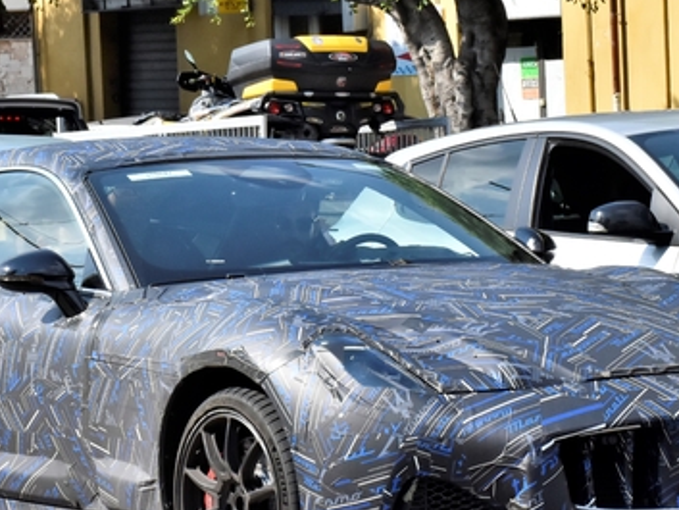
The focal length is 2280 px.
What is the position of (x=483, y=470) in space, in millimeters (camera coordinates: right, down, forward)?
(354, 529, 5610)

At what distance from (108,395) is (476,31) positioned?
1405 centimetres

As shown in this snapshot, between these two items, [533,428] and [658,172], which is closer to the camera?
[533,428]

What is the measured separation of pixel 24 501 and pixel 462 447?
1803 millimetres

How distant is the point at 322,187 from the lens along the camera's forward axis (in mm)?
7210

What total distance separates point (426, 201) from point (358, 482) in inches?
78.1

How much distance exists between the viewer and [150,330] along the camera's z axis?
6404mm

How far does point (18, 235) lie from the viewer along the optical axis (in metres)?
7.36

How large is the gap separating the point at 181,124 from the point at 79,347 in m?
15.2

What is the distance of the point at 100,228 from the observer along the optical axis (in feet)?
22.6

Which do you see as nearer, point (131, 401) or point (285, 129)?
point (131, 401)

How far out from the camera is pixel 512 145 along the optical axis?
34.0 feet

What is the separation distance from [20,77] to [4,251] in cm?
3074

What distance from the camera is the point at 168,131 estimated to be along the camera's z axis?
20.6 metres

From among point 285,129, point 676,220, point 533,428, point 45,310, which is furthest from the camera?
point 285,129

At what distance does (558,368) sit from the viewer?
19.0 feet

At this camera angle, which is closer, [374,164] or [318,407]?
[318,407]

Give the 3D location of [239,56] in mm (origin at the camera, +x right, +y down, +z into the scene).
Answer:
(-991, -1962, 22637)

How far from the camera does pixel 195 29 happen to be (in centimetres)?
3417

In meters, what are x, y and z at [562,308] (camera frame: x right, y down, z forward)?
(0.60, 0.15, 6.17)

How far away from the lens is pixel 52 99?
63.7 ft

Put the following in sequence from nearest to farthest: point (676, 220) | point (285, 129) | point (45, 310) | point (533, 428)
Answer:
point (533, 428)
point (45, 310)
point (676, 220)
point (285, 129)

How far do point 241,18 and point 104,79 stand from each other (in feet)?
13.4
